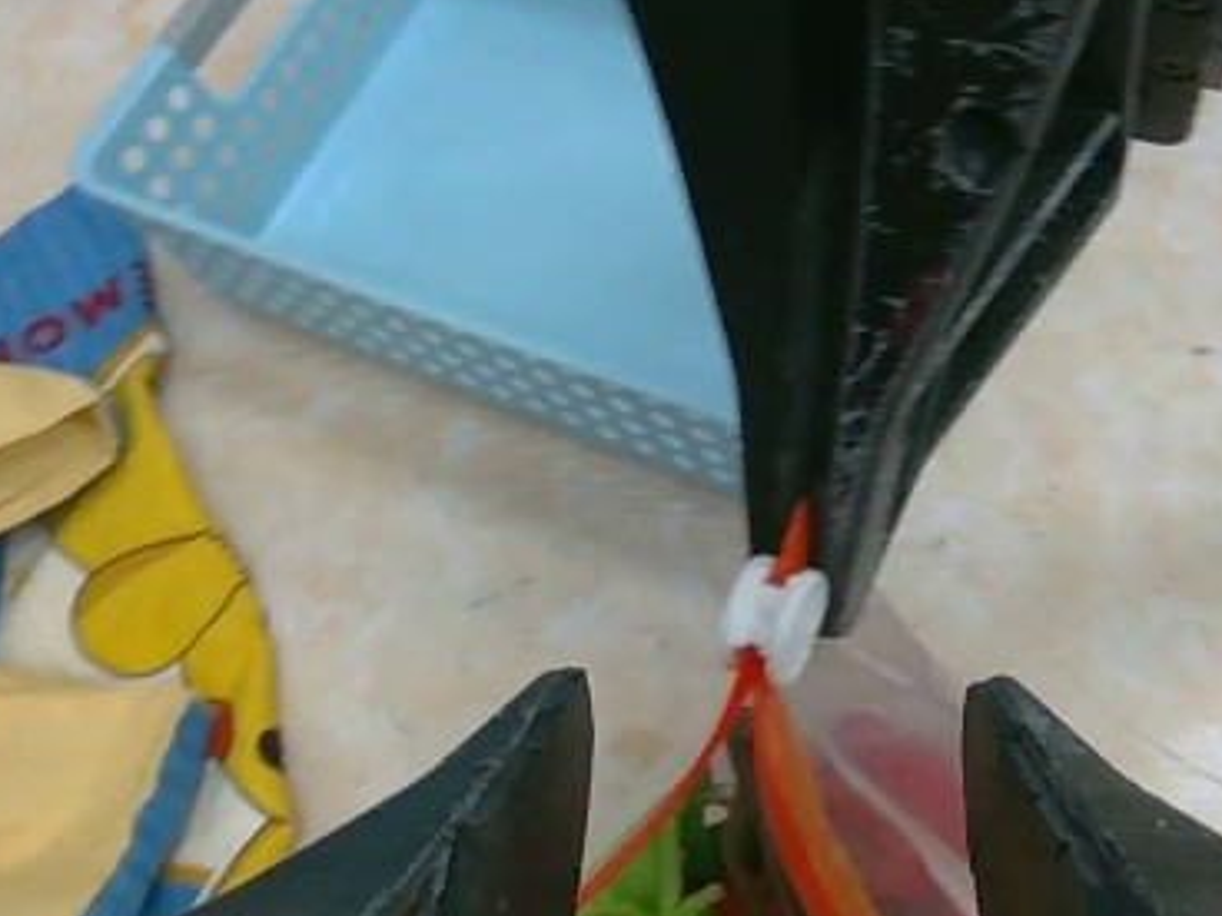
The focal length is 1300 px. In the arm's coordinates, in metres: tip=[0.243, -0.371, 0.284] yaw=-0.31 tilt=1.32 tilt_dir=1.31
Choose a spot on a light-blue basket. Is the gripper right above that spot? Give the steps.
Light-blue basket: at (433, 180)
Where the gripper would land: (802, 747)
Error right in the image ≈ -0.195 m
Error up in the image ≈ 0.314 m
Image right, in the arm's axes = (cos(yaw), sin(yaw)) = (cos(-0.31), sin(-0.31)) = (0.952, -0.305)
Image up, in the arm's axes = (-sin(yaw), cos(yaw)) = (0.305, 0.952)
Move = error right × image right + error up × image up = -0.195 × (0.952, -0.305) + 0.314 × (0.305, 0.952) = (-0.090, 0.358) m
New position = tip + move = (0.243, -0.371) + (-0.090, 0.358) = (0.153, -0.013) m
Length of the move = √((-0.090)² + 0.358²) = 0.369 m
Lined up (within 0.02 m)? 0.369 ≥ 0.02, so no
